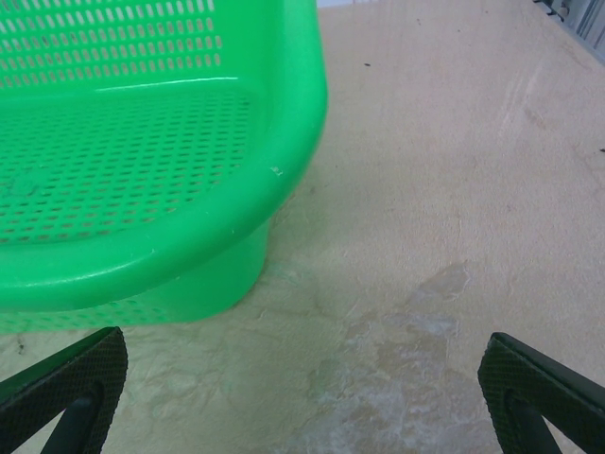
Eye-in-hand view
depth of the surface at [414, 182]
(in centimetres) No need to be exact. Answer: 21 centimetres
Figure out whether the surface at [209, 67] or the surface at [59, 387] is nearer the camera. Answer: The surface at [59, 387]
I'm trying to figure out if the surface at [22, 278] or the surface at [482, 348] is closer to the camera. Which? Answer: The surface at [22, 278]
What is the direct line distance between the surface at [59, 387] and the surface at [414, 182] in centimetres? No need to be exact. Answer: 19 centimetres
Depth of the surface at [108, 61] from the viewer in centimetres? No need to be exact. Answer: 28 centimetres
